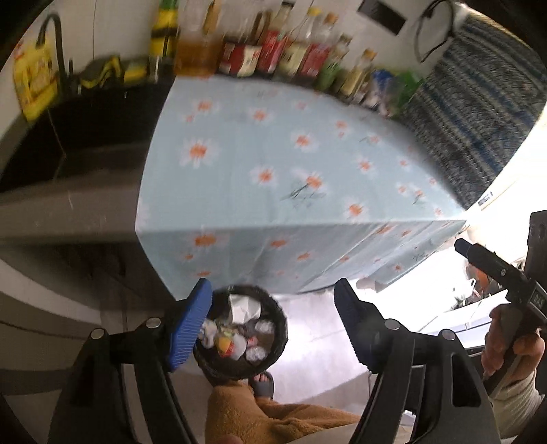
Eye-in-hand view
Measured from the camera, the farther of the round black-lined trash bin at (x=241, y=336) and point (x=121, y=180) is the round black-lined trash bin at (x=241, y=336).
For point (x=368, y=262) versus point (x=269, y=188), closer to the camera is point (x=269, y=188).
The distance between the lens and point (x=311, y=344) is 1.01m.
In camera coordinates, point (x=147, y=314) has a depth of 0.87m.
